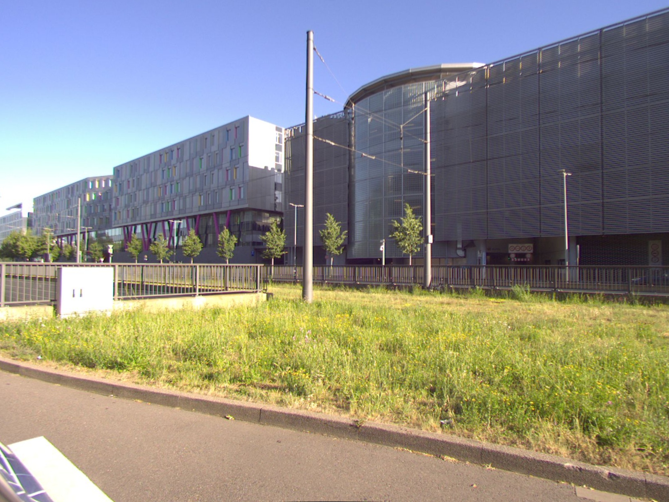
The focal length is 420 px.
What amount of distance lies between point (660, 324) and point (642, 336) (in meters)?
2.42

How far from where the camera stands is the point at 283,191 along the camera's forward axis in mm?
67387

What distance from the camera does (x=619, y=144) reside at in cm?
3761

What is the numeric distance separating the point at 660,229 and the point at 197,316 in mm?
39846

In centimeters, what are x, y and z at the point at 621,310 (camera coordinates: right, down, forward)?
(863, 173, 1256)

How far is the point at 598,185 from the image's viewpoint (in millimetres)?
39537

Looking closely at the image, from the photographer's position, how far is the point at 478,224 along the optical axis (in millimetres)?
45968

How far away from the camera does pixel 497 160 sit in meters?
44.7

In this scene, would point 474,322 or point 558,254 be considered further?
point 558,254

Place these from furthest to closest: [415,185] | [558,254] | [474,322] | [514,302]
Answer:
[415,185] > [558,254] > [514,302] > [474,322]

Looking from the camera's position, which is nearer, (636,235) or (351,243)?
(636,235)

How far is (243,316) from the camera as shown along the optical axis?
36.5ft

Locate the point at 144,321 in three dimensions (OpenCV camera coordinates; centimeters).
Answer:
(-457, 165, 1004)

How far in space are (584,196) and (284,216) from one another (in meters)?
42.1

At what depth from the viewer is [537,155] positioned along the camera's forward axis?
42149 mm

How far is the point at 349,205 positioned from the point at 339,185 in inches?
129

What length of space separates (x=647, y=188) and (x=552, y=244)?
495 inches

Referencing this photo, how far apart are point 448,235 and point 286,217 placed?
92.2ft

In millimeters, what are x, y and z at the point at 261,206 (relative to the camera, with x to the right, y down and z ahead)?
(-13450, -8129, 77232)

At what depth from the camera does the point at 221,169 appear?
262 feet

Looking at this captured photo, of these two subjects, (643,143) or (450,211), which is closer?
(643,143)

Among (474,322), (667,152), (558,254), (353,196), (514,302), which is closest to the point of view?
(474,322)

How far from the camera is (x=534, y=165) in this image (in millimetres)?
42252
